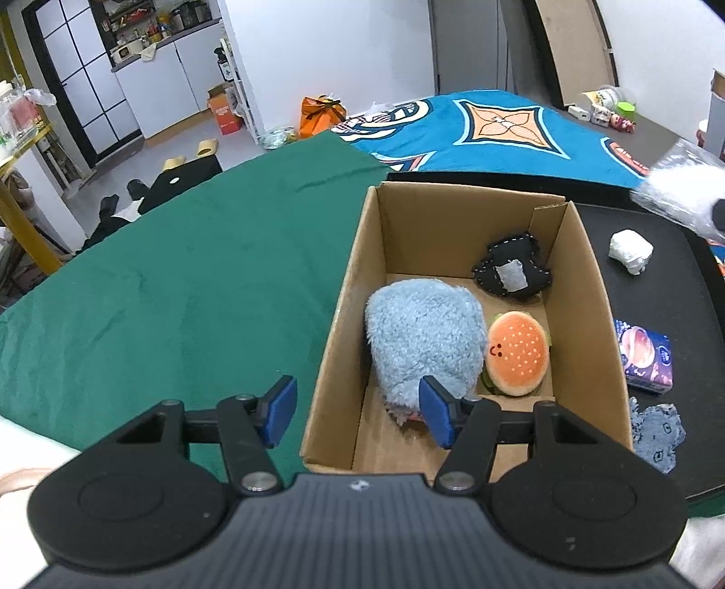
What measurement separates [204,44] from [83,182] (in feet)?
4.920

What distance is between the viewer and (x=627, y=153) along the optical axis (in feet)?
1.262

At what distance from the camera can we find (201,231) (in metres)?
0.414

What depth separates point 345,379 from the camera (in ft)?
0.566

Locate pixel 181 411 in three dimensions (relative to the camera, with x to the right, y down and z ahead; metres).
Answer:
(-0.050, 0.031, 0.082)

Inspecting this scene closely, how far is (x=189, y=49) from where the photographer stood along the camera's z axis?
156.9cm

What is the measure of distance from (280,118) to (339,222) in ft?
3.783

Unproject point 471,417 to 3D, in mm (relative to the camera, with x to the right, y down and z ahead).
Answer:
(31, 32, 86)

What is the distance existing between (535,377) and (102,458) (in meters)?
0.223

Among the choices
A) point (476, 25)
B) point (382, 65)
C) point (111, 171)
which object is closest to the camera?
point (476, 25)

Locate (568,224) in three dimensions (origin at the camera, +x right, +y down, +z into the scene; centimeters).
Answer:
(14.6, -5.3, 19.7)

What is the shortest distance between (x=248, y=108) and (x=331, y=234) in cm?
135.5

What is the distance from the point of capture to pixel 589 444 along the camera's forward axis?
0.200 feet

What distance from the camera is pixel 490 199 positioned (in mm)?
215

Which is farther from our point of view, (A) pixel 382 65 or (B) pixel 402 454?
(A) pixel 382 65

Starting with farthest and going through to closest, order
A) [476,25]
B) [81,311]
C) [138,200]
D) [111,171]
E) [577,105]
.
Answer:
1. [111,171]
2. [138,200]
3. [476,25]
4. [577,105]
5. [81,311]

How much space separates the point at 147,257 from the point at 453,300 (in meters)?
0.423

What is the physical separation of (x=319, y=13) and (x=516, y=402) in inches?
57.52

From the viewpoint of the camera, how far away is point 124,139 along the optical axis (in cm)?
212.9

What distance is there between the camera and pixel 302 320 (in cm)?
29.8

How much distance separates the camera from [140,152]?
196.3 cm

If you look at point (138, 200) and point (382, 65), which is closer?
point (382, 65)
